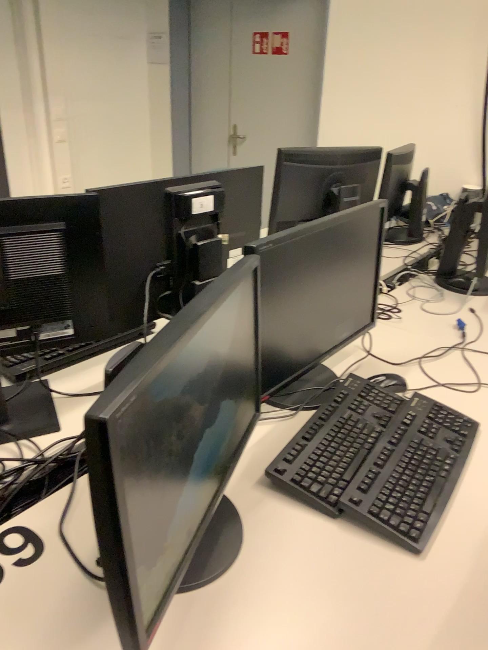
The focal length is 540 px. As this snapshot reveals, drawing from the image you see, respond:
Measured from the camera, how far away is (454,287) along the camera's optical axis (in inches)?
82.6

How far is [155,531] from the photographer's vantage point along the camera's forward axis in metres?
0.70

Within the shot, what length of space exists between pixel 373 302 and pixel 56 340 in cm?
88

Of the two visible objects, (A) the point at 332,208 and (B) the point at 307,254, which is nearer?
(B) the point at 307,254

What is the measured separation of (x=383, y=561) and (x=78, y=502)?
1.84 feet

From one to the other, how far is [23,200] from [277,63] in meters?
3.12

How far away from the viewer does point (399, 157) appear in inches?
97.8

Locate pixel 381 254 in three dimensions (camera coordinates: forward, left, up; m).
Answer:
(2.53, -0.65, 0.30)

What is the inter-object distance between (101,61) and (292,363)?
3.58 metres

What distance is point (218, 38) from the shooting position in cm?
401

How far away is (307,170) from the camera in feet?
7.04

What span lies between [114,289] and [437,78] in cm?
247

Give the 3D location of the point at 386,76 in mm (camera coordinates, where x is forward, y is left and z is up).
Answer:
(3129, -831, 1402)

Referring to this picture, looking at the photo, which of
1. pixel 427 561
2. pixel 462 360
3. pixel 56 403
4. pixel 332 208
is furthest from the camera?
pixel 332 208

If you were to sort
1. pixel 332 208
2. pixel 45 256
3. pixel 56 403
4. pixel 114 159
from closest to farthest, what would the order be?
pixel 45 256, pixel 56 403, pixel 332 208, pixel 114 159

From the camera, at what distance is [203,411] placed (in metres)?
0.83

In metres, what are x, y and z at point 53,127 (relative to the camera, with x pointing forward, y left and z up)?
(3.81, 1.34, 1.35)

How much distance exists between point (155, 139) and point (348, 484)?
4040 millimetres

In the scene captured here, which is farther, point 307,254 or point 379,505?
point 307,254

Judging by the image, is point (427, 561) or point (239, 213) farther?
point (239, 213)

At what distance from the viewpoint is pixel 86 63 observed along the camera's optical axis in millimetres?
3898

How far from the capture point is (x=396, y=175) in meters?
2.53

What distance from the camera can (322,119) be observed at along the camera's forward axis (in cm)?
347
